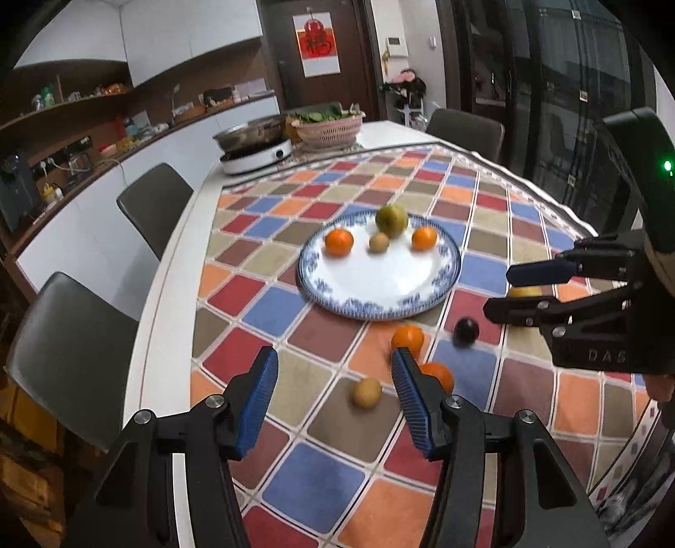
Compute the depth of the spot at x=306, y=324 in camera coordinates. The estimated depth of the spot at x=306, y=324 from the camera is 29.4 centimetres.
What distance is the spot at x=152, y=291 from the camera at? The camera sees the spot at x=152, y=291 at a depth of 38.7 centimetres.
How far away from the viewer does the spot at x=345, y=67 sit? The z-distance from the camera to the spot at x=345, y=67 is 174.5 centimetres.
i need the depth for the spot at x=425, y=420 The z-distance from the camera to the spot at x=425, y=420 is 7.3 centimetres.
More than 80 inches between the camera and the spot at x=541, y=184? no
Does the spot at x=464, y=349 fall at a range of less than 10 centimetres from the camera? no
